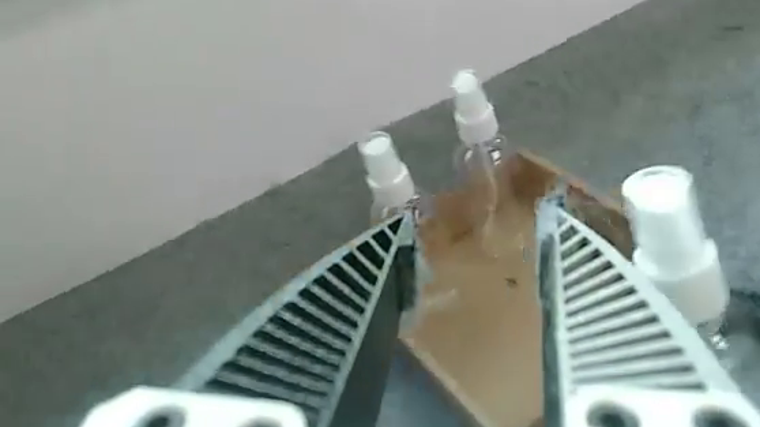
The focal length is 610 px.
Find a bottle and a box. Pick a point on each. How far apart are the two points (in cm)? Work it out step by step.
Bottle: at (482, 152), depth ≈ 36.8 cm
Box: at (477, 339), depth ≈ 37.4 cm
Offset in the image plane ≈ 11.3 cm
Depth offset = 37.4 − 36.8 = 0.6 cm
Total distance = √(offset in the image plane² + depth offset²) = √(11.3² + 0.6²) = 11.3 cm
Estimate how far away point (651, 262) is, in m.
0.167
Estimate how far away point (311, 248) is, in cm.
46.5
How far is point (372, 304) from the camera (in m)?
0.103
